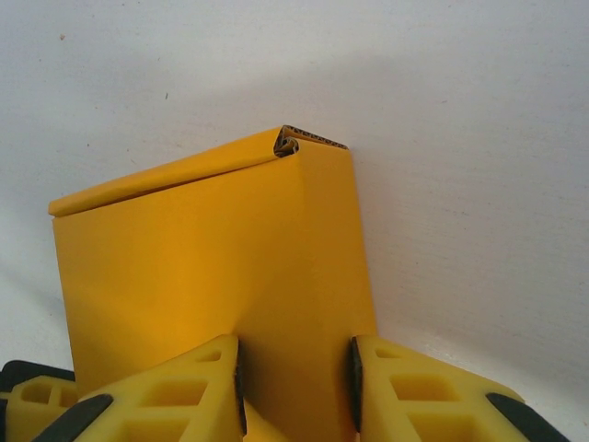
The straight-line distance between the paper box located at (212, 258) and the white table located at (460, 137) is 2.8 inches.
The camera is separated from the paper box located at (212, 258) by 3.6 inches.
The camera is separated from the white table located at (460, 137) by 3.6 inches.
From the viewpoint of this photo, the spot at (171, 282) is 4.0 inches away.
